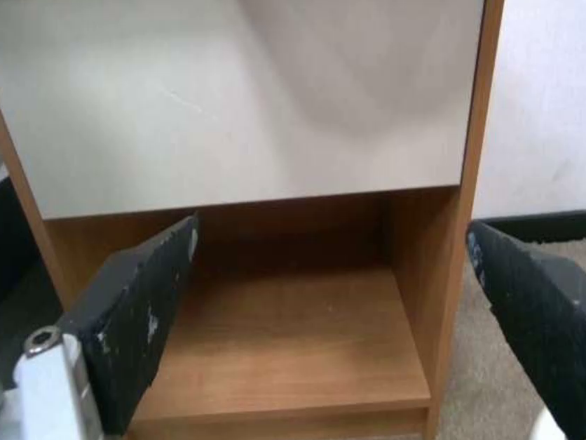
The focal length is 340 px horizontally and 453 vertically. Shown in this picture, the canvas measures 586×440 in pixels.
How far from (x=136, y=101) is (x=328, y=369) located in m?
0.31

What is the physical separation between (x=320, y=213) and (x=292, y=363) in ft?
0.81

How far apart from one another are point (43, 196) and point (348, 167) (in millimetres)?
249

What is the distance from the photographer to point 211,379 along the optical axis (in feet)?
1.39

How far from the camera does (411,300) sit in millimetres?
440

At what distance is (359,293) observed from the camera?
0.51 m

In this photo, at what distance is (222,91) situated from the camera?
0.802ft

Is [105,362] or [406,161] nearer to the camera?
[105,362]

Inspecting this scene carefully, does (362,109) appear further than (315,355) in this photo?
No

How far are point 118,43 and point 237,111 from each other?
8.6 cm

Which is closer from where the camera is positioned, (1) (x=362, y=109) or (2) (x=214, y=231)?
(1) (x=362, y=109)

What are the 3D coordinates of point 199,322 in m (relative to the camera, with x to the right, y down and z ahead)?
(-0.135, 0.111, 0.498)

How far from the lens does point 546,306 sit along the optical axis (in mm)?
80

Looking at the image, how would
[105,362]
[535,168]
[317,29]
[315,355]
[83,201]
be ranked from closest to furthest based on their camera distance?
[105,362], [317,29], [83,201], [315,355], [535,168]

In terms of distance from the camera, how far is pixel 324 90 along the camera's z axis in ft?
0.80

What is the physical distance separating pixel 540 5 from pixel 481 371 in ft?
1.39

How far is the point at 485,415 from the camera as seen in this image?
1.480ft

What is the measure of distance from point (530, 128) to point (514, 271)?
1.981 feet

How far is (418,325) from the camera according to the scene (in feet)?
1.36

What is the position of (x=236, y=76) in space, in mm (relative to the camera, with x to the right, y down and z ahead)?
(-39, -75, 240)

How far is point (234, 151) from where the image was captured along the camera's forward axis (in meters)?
0.26

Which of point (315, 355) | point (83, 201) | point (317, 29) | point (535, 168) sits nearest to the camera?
point (317, 29)

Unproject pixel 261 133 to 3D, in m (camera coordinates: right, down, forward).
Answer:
(-0.023, -0.048, 0.255)
